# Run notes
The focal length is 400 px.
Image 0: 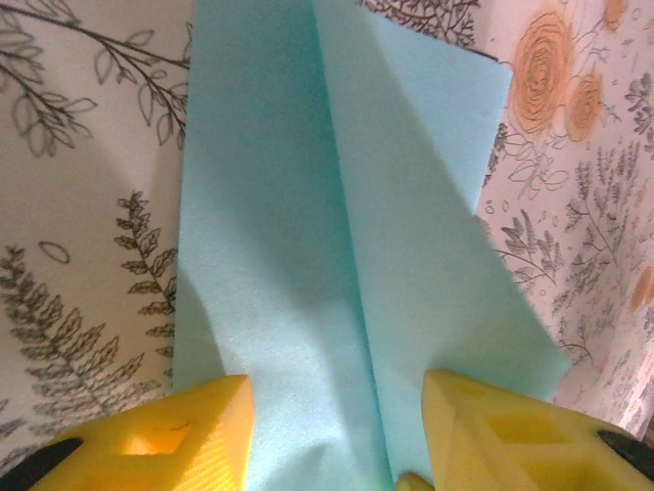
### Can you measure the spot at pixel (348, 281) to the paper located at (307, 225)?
Roughly 0.022 metres in a straight line.

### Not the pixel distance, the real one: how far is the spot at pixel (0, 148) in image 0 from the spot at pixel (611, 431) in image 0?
About 0.104 metres.

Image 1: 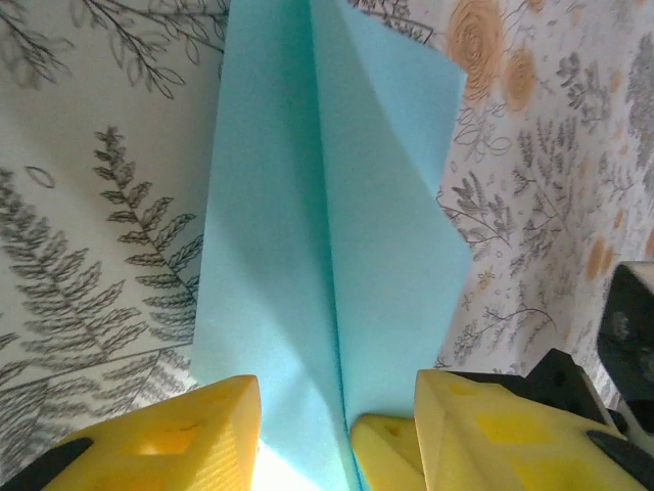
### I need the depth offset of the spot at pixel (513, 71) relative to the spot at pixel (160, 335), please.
Roughly 0.082 metres.

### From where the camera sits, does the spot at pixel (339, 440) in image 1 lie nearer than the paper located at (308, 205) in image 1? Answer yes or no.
no

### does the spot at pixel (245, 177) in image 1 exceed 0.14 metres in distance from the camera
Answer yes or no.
no

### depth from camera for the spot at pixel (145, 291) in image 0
The spot at pixel (145, 291) in image 0 sits about 0.077 metres away.

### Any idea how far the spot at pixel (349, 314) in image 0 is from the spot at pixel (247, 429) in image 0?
The distance is about 0.039 metres.

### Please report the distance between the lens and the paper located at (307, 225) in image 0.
Looks like 0.095 metres.

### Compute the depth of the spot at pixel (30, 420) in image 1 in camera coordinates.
It's 0.083 metres away.

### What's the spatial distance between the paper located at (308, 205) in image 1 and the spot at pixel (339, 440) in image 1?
I'd say 0.091 metres.

